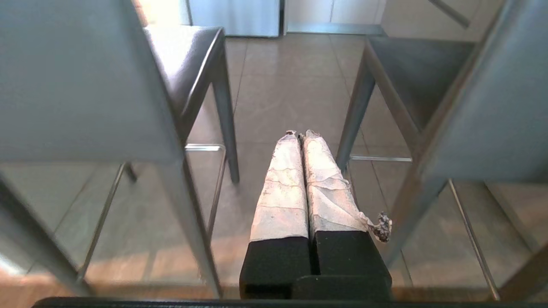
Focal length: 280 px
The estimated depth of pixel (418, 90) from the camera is 48.5 cm.
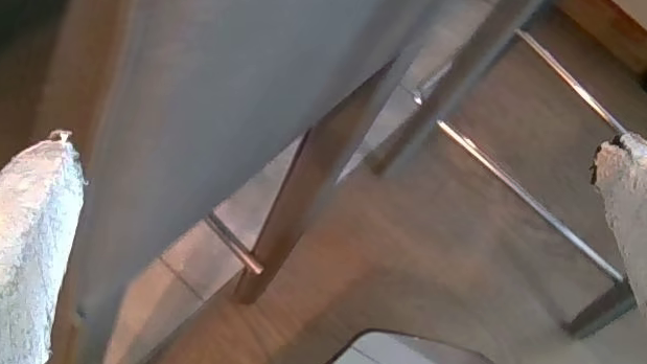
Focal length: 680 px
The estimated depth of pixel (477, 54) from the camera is 92.5 cm.
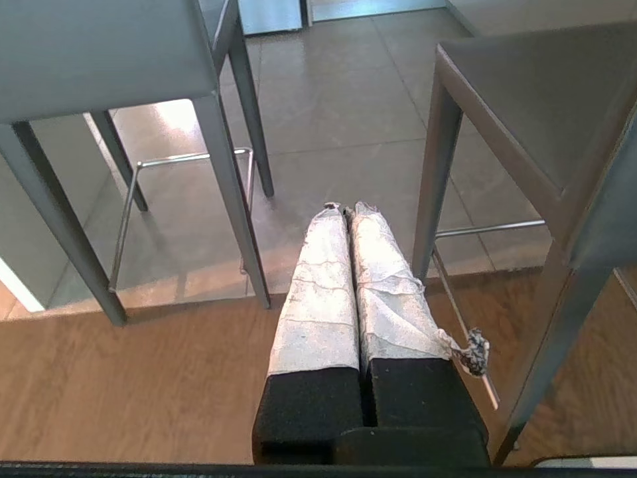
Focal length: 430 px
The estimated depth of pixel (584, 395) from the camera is 81.8 cm.
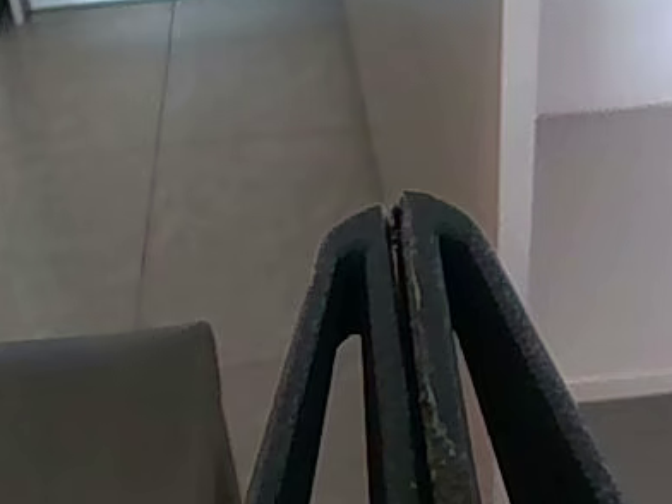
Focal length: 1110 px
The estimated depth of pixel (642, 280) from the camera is 74.5 cm.
